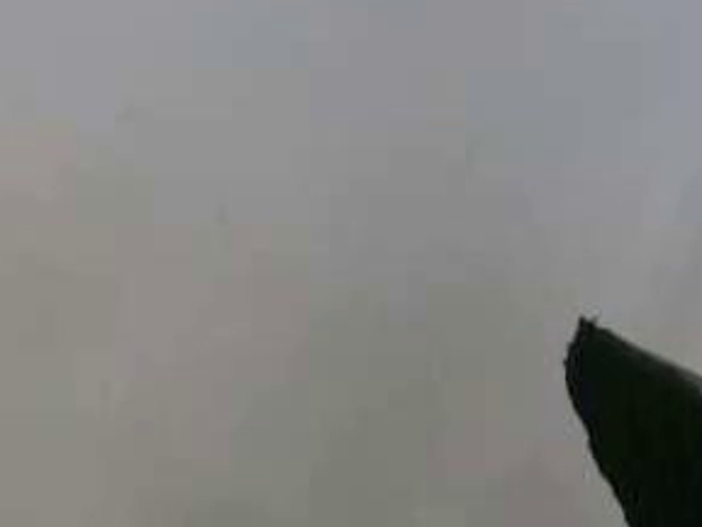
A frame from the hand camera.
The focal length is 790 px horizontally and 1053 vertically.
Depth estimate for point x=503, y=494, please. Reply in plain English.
Point x=503, y=494 is at a depth of 483 millimetres.
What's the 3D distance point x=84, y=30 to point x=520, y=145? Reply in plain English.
The 3D distance between point x=84, y=30 and point x=520, y=145 comes to 239 millimetres.
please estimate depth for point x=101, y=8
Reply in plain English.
The z-distance from the camera to point x=101, y=8 is 421 millimetres.
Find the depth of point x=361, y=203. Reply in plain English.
The distance between the lens and point x=361, y=203 is 448 millimetres.
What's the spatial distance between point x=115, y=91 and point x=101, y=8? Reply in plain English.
The distance separating point x=115, y=91 and point x=101, y=8 is roughly 34 millimetres.
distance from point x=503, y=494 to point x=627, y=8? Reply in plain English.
The Euclidean distance from point x=503, y=494 to point x=627, y=8 measures 206 millimetres.
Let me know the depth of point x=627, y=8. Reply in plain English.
The distance between the lens and point x=627, y=8 is 440 millimetres.
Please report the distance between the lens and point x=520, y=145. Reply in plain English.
From where the picture was taken, point x=520, y=145 is about 449 millimetres away.
